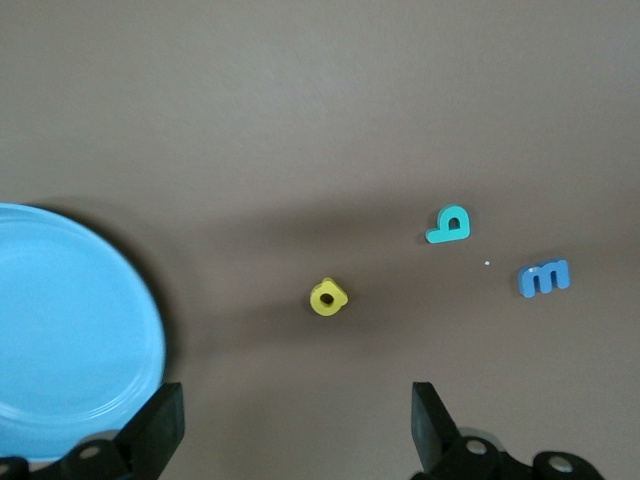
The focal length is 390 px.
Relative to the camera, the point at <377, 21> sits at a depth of 0.257 m.
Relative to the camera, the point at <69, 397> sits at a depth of 0.302 m.
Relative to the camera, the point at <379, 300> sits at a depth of 0.302 m.
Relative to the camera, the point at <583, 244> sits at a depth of 0.299 m.
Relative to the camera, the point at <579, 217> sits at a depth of 0.294 m.
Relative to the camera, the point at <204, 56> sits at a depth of 0.258 m.
